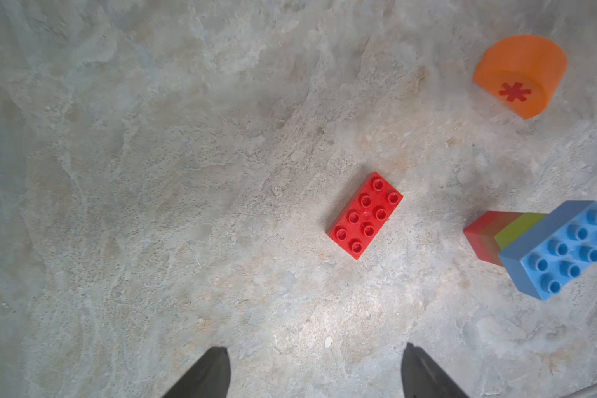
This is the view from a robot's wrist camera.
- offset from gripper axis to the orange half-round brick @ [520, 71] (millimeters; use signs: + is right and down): [159, -86]
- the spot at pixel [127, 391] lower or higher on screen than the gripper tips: lower
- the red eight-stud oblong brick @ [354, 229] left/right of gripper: right
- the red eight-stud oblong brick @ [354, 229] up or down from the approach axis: down
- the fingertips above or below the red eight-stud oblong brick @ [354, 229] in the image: below
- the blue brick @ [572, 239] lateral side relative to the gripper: right
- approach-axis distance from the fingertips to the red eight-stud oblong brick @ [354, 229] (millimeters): 118
